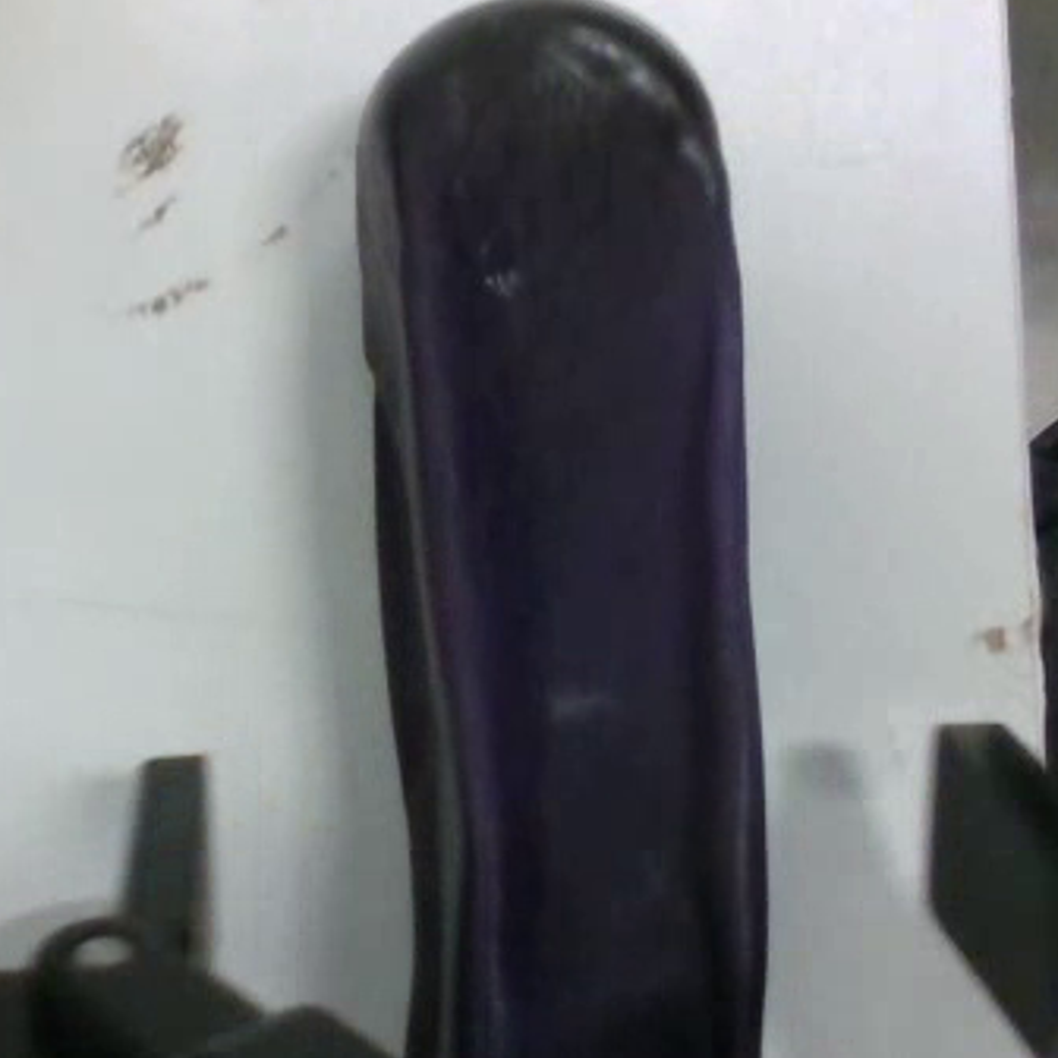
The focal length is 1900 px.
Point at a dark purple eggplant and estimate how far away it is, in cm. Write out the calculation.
Location: (574, 533)
Opposite edges: (380, 566), (748, 543)
Size in the image = √((748 - 380)² + (566 - 543)²) = 369 px
Actual size ≈ 3.9 cm
Depth = focal length × actual size / size in the image = 1900 × 3.9 / 369 = 20.1 cm
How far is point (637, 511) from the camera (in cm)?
19.7
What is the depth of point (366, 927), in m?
0.206
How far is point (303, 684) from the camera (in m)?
0.213
